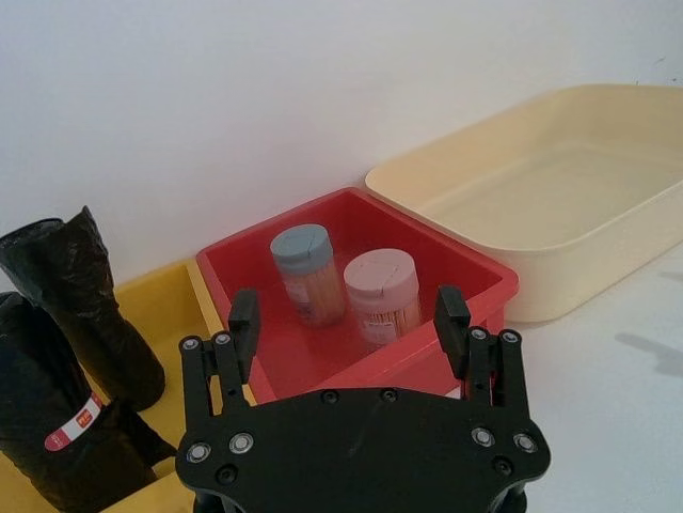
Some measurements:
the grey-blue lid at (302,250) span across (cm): 4.7
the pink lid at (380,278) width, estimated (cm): 4.6
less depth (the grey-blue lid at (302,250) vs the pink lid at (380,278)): pink lid
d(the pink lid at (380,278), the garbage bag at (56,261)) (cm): 21.2
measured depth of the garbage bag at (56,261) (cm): 27.1
